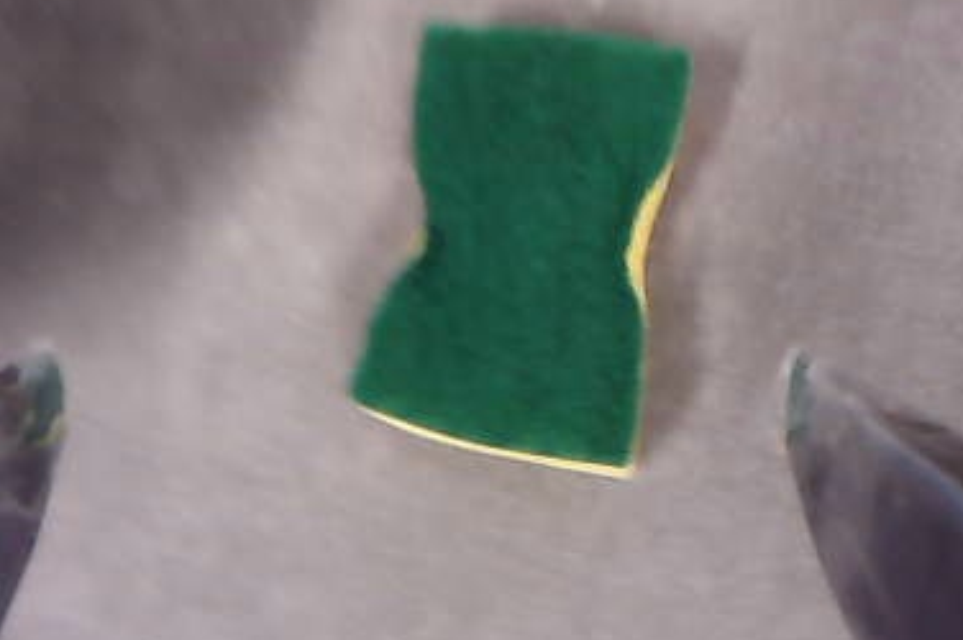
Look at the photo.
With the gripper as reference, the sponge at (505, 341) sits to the right.
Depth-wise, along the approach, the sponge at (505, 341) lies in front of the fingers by 113 mm.
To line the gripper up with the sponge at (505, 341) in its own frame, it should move 18 mm to the right and 60 mm down.
